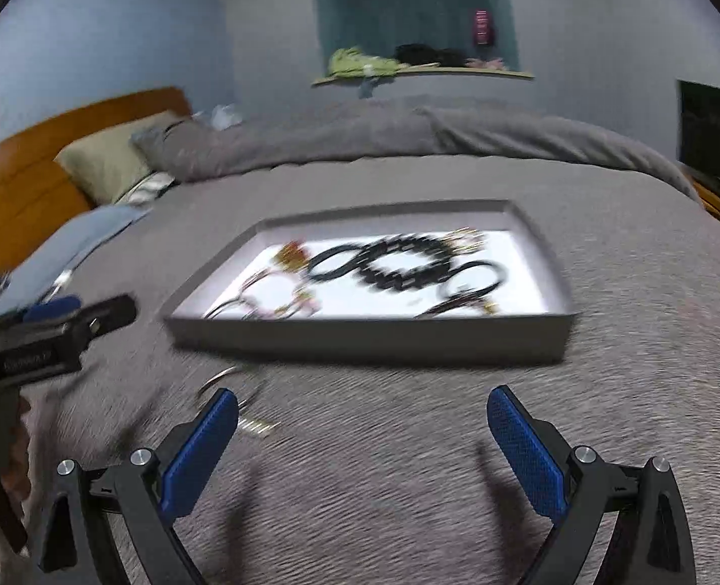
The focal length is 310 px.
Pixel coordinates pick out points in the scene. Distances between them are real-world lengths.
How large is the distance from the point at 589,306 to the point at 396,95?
227.9 cm

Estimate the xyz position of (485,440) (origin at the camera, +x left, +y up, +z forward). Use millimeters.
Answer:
(-58, -68, 123)

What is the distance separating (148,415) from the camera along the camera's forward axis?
0.162m

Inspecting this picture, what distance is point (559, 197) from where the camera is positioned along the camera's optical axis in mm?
382

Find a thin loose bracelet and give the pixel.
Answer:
(241, 409)

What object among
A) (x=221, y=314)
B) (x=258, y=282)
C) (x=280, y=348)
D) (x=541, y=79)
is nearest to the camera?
(x=280, y=348)

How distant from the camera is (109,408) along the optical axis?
166 mm

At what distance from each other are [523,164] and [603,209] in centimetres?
26.4

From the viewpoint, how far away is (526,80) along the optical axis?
5.314ft

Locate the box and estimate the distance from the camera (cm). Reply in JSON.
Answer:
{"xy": [368, 336], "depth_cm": 16.4}

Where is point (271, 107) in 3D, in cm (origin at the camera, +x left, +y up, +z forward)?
(70.2, 149.1, 209.9)

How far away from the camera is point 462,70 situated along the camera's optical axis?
5.652 ft

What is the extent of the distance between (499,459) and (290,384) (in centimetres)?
12.1

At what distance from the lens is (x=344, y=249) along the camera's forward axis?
0.316 m

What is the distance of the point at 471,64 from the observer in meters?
1.874

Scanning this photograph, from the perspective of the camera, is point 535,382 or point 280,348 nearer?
point 535,382

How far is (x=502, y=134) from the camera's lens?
24.46 inches

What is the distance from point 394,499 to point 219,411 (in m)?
0.079
